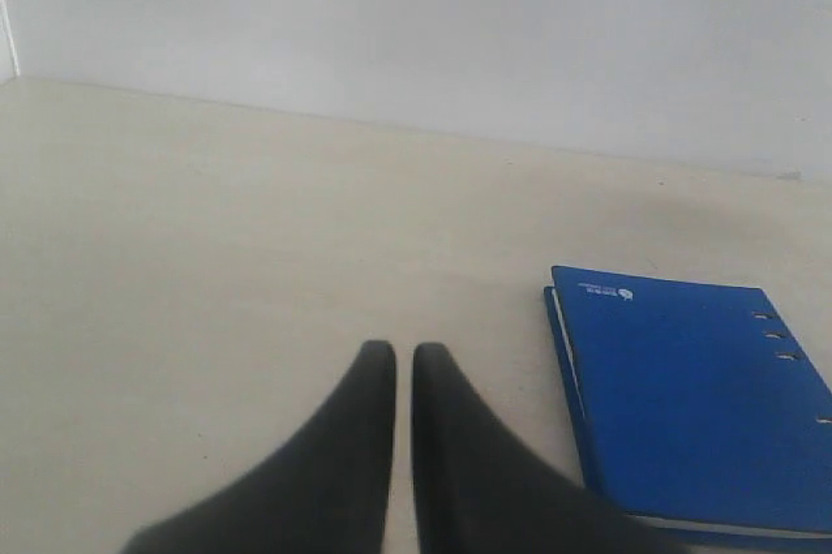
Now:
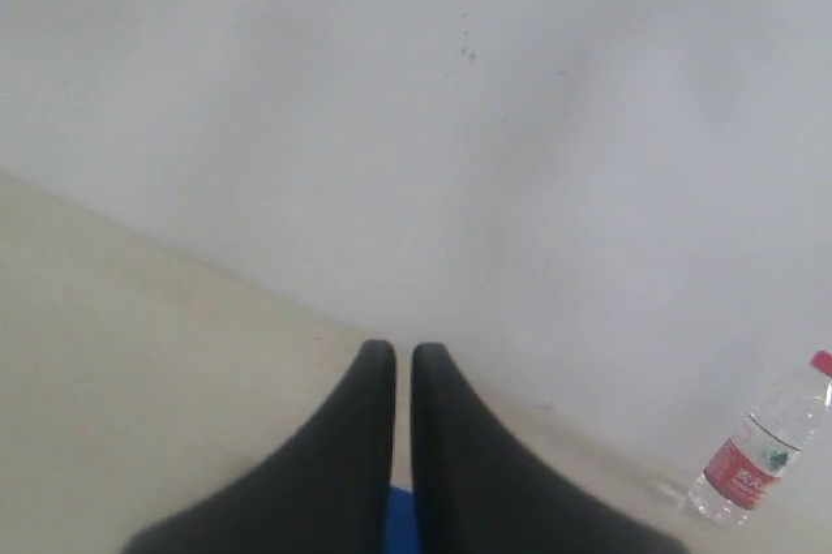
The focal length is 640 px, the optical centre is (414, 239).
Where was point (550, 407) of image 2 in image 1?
[794, 176]
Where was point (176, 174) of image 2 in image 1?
[321, 41]
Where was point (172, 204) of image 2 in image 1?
[328, 74]
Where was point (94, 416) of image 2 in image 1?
[320, 275]
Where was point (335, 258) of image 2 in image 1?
[503, 80]
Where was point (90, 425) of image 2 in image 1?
[320, 283]
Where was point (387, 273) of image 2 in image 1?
[564, 78]
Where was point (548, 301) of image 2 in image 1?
[768, 52]
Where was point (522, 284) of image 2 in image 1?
[730, 41]
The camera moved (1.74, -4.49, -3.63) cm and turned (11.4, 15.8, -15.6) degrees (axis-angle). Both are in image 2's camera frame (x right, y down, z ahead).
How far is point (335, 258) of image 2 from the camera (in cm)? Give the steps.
Match in image 1: (503, 80)
Lens distortion: small
With the camera's turn undone = (503, 80) rotated by (-11.4, -15.8, 15.6) degrees = (348, 215)
Parallax in y = 215 - 258 = -43 px
Pixels from centre = 215 - 239 = -24 px
Depth = (focal length * move down - pixels from centre * move ahead) / parallax = (640 * (-4.49) - (-24) * (-3.63)) / (-43) = (-2873.6 - 87.12) / (-43) = -2960.72 / (-43) = 68.9 cm
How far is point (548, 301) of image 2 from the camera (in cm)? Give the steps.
Match in image 1: (768, 52)
Lens distortion: small
With the camera's turn undone = (768, 52) rotated by (-11.4, -15.8, 15.6) degrees = (575, 262)
Parallax in y = 262 - 301 = -39 px
Pixels from centre = 262 - 239 = 23 px
Depth = (focal length * move down - pixels from centre * move ahead) / parallax = (640 * (-4.49) - 23 * (-3.63)) / (-39) = (-2873.6 - (-83.49)) / (-39) = -2790.11 / (-39) = 71.5 cm
